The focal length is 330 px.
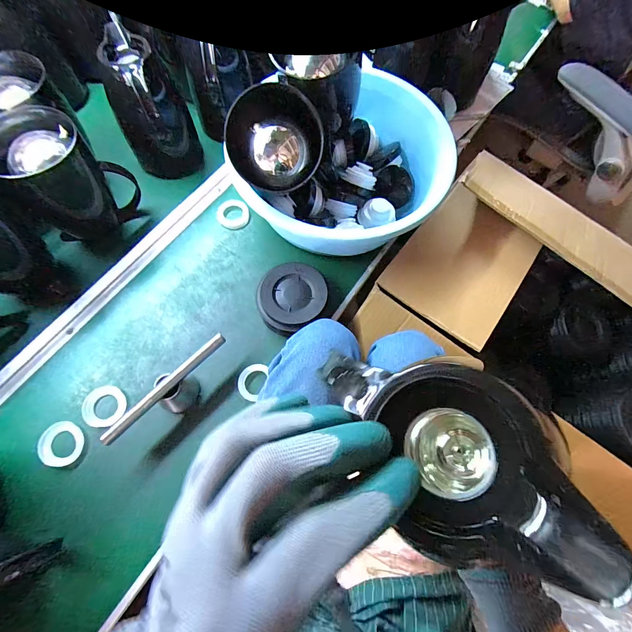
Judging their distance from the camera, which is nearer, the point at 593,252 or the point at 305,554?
the point at 305,554

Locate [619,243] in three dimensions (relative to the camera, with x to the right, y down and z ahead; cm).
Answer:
(57.7, -13.9, 62.7)

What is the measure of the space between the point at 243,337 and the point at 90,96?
67.0 centimetres

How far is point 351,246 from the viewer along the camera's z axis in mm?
567

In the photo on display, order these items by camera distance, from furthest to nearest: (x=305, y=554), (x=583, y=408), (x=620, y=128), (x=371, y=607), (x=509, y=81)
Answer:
(x=620, y=128) > (x=509, y=81) > (x=583, y=408) > (x=371, y=607) > (x=305, y=554)

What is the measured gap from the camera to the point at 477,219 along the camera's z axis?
2.054 feet

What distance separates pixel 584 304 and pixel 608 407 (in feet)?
0.624

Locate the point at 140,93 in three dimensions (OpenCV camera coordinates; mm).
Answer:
(-273, -346, 512)

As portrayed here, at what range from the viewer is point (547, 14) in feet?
3.046

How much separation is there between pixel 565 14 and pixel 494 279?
2.795 ft

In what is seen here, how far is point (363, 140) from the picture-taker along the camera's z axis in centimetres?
63.9

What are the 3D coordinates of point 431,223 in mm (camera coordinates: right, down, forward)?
(210, -168, 599)

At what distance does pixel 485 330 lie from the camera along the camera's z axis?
0.536m

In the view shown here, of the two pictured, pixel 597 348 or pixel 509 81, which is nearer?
pixel 597 348

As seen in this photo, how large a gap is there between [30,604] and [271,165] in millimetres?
623

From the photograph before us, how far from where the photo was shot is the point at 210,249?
0.607m

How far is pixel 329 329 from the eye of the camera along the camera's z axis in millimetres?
434

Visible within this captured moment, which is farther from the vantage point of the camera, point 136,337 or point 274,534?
point 136,337

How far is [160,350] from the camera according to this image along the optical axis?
0.541m

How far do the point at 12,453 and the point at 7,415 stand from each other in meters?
0.056

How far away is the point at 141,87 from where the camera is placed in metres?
0.505

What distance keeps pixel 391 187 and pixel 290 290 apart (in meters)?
0.294

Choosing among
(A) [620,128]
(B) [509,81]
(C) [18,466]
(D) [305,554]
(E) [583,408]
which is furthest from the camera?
(A) [620,128]
